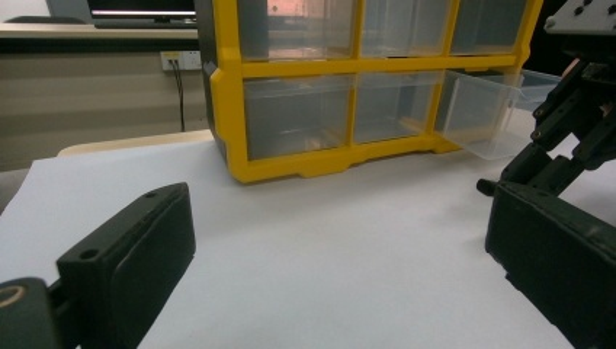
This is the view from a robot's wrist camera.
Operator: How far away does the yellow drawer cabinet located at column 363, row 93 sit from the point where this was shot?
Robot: That's 34.4 cm.
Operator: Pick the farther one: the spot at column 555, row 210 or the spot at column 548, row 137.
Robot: The more distant is the spot at column 548, row 137.
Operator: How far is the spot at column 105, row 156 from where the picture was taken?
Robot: Somewhere near 36.9 cm.
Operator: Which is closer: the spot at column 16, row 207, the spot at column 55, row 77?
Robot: That would be the spot at column 16, row 207.
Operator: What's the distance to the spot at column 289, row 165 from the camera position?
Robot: 32.6 cm or so.
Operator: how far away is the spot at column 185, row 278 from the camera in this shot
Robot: Close to 21.1 cm.
